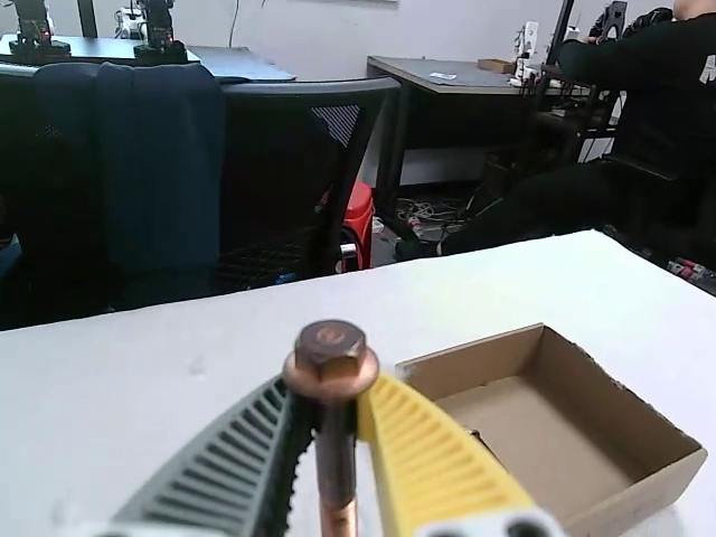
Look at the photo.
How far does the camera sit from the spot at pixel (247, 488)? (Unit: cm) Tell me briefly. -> Close to 8.6 centimeters.
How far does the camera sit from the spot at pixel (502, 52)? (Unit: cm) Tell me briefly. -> Close to 273.5 centimeters.
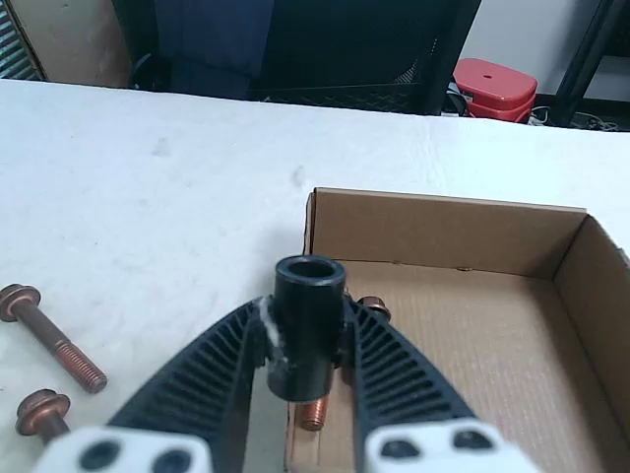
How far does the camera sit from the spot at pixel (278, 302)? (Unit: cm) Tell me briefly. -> Close to 12.3 centimeters.
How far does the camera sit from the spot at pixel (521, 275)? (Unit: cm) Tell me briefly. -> Close to 32.4 centimeters.
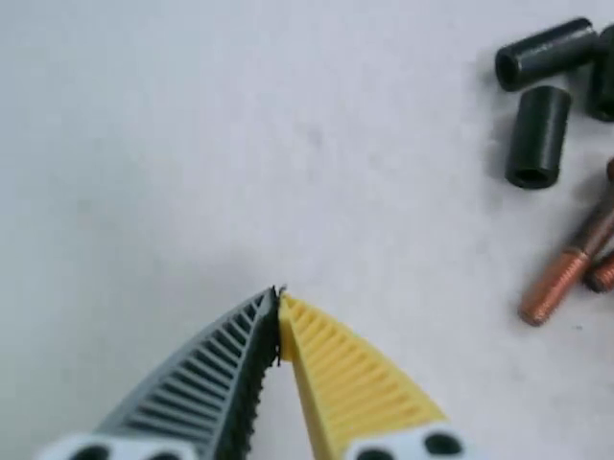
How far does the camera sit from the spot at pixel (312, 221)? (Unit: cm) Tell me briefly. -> Close to 19.2 centimeters.
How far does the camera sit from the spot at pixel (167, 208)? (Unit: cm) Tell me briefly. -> Close to 21.2 centimeters.
